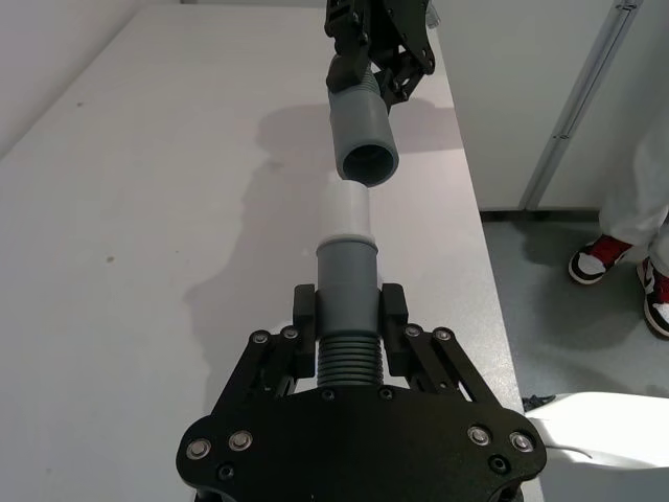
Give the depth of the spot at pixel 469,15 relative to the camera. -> 90.6 cm.
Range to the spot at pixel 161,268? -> 34.5 cm.
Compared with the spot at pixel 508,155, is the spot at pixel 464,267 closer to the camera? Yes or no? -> Yes.
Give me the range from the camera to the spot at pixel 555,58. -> 96.9 cm.
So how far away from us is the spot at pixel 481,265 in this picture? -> 35.3 cm.
